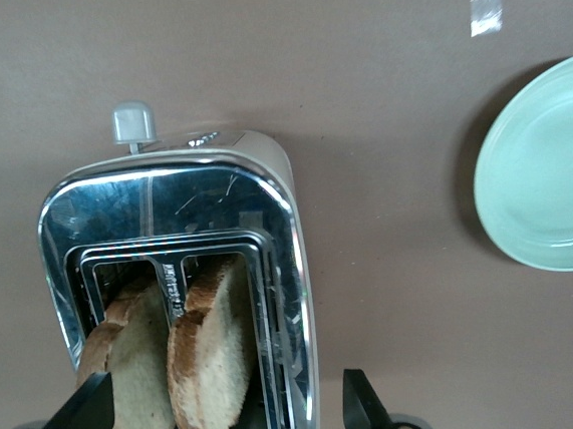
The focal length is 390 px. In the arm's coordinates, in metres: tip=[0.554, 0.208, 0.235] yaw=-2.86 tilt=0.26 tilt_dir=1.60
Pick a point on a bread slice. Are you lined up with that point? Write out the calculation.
Bread slice: at (213, 358)
Where the gripper would land: (246, 291)
Error right in the picture ≈ -0.016 m
Error up in the picture ≈ -0.022 m
Picture right, in the arm's axes = (cos(yaw), sin(yaw)) = (cos(-2.86), sin(-2.86)) = (-0.961, -0.278)
Picture up, in the arm's axes = (-sin(yaw), cos(yaw)) = (0.278, -0.961)
Move = error right · picture right + error up · picture up = -0.016 · (-0.961, -0.278) + (-0.022) · (0.278, -0.961) = (0.009, 0.026) m
Target = tip + move = (0.554, 0.208) + (0.009, 0.026) = (0.563, 0.234) m
Length of the move = √(0.009² + 0.026²) = 0.028 m
Lined up (within 0.02 m)? 0.028 ≥ 0.02, so no
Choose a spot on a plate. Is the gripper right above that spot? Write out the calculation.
Plate: at (525, 162)
Where the gripper would land: (246, 291)
Error right in the picture ≈ 0.248 m
Error up in the picture ≈ 0.049 m
Picture right, in the arm's axes = (cos(yaw), sin(yaw)) = (cos(-2.86), sin(-2.86)) = (-0.961, -0.278)
Picture up, in the arm's axes = (-sin(yaw), cos(yaw)) = (0.278, -0.961)
Move = error right · picture right + error up · picture up = 0.248 · (-0.961, -0.278) + 0.049 · (0.278, -0.961) = (-0.225, -0.116) m
Target = tip + move = (0.554, 0.208) + (-0.225, -0.116) = (0.329, 0.092) m
Length of the move = √((-0.225)² + (-0.116)²) = 0.253 m
Lined up (within 0.02 m)? 0.253 ≥ 0.02, so no
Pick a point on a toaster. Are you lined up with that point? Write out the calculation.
Toaster: at (190, 197)
Where the gripper would land: (246, 291)
Error right in the picture ≈ -0.025 m
Error up in the picture ≈ 0.064 m
Picture right, in the arm's axes = (cos(yaw), sin(yaw)) = (cos(-2.86), sin(-2.86)) = (-0.961, -0.278)
Picture up, in the arm's axes = (-sin(yaw), cos(yaw)) = (0.278, -0.961)
Move = error right · picture right + error up · picture up = -0.025 · (-0.961, -0.278) + 0.064 · (0.278, -0.961) = (0.042, -0.055) m
Target = tip + move = (0.554, 0.208) + (0.042, -0.055) = (0.596, 0.153) m
Length of the move = √(0.042² + (-0.055)²) = 0.069 m
Lined up (within 0.02 m)? 0.069 ≥ 0.02, so no
